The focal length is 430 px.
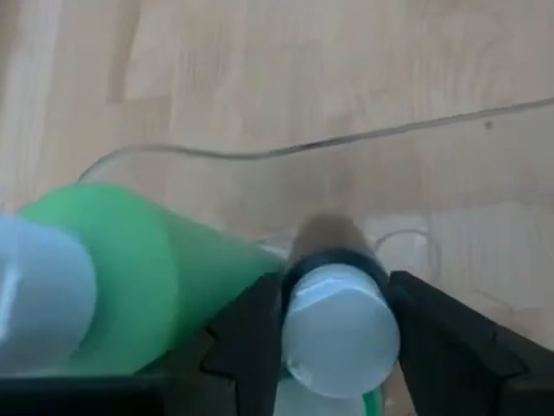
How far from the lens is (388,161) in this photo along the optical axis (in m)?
0.211

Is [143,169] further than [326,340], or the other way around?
[143,169]

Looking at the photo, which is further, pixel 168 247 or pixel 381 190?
pixel 381 190

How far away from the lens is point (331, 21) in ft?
0.784

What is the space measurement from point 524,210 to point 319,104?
0.113 metres

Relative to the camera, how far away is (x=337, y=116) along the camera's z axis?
225mm

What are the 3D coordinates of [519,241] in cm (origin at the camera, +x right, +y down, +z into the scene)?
(10.8, 1.5, 18.5)

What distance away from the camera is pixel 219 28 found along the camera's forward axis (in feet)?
0.854

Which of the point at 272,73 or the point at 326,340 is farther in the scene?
the point at 272,73

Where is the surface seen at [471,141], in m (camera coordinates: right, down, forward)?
(0.094, -0.032, 0.201)

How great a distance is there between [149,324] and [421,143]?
0.568 feet

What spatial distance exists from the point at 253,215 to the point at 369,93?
0.089 meters

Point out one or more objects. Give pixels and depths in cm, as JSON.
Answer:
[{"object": "green bottle", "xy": [119, 280], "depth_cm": 7.2}]

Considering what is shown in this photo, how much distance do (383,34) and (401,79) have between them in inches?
1.14

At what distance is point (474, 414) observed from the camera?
0.064 meters

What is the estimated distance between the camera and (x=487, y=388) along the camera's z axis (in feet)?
0.196

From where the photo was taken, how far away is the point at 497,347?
0.211ft

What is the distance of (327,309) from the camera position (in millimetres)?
92
